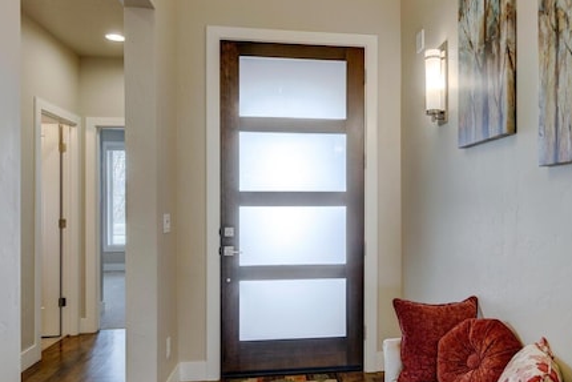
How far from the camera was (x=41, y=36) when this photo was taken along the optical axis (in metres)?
4.30

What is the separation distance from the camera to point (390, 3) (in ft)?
11.7

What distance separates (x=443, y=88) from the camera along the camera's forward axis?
2.59 m

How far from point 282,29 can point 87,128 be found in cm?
255

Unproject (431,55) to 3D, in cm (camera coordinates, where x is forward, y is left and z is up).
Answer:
(262, -85, 79)

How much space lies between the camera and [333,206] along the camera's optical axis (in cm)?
352

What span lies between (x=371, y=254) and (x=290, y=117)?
122 cm

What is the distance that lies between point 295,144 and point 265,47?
0.76 metres

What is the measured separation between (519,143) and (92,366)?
3614 mm

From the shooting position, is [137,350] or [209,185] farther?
[209,185]

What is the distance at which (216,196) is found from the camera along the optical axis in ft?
11.3

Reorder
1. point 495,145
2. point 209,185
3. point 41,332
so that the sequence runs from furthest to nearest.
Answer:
point 41,332 → point 209,185 → point 495,145

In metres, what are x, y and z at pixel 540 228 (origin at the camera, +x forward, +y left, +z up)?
(1.63, -0.97, -0.14)

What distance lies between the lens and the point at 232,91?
3502mm

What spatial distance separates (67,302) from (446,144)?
13.3 feet

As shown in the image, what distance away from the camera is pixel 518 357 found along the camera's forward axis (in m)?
1.55

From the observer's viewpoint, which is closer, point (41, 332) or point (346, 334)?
point (346, 334)

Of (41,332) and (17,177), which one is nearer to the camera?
(17,177)

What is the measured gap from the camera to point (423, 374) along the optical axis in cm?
202

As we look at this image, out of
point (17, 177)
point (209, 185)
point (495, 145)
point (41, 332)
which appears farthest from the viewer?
point (41, 332)

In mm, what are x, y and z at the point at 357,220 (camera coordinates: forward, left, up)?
(3515, -561, -230)

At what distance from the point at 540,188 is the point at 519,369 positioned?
2.19 feet

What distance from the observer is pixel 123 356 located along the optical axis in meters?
4.11
